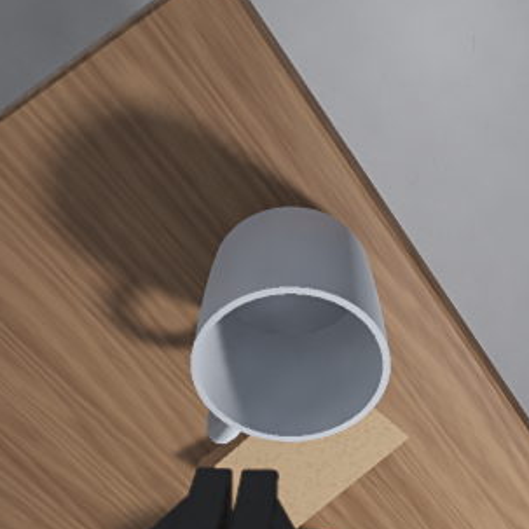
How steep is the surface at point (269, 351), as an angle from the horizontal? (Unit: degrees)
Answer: 86 degrees
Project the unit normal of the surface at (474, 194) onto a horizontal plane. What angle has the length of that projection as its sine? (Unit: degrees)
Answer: 0 degrees
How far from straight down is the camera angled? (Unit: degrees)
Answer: 32 degrees
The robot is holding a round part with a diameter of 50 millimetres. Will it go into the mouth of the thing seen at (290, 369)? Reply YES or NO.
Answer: YES
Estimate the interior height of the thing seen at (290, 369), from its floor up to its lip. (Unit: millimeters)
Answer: 67 millimetres
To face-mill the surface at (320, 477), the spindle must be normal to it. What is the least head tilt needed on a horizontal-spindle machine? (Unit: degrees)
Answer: 81 degrees
